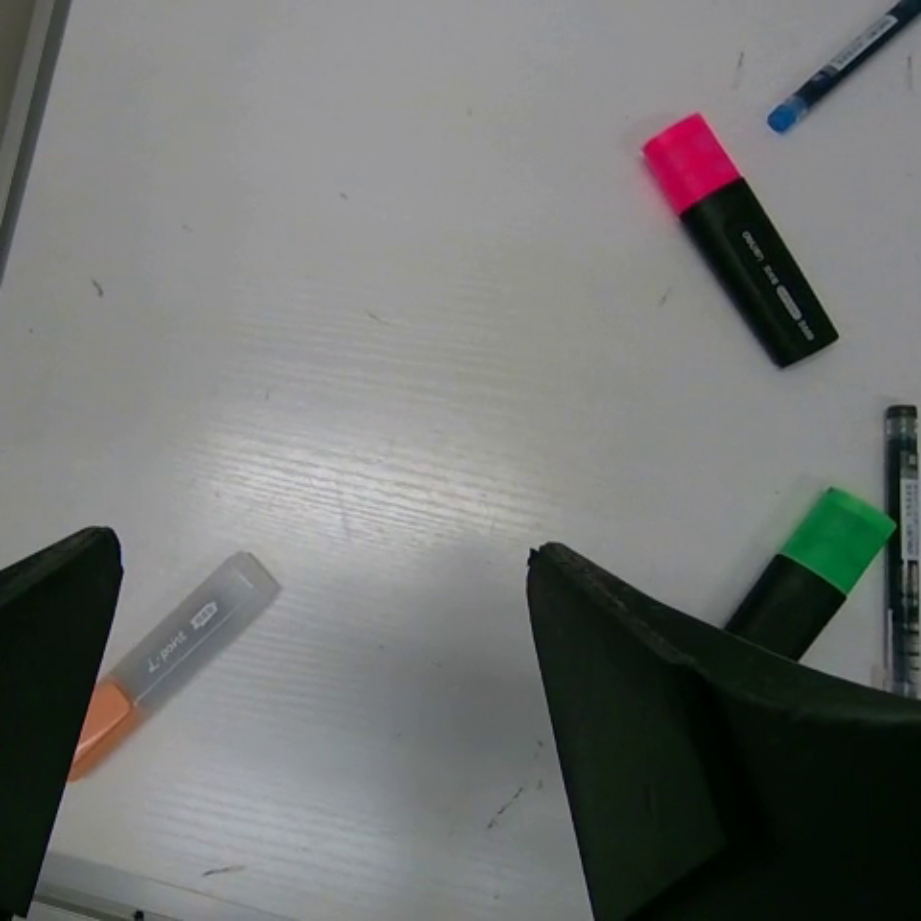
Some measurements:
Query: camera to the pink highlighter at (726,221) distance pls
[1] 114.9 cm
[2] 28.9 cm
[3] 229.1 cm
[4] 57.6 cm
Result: 2
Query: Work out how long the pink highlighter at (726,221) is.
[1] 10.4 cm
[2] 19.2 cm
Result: 1
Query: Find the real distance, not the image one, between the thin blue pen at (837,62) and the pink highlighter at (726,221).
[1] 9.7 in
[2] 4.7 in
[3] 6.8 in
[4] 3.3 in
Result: 4
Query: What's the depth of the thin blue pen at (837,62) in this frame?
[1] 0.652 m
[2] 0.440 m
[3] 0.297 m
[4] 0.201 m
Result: 3
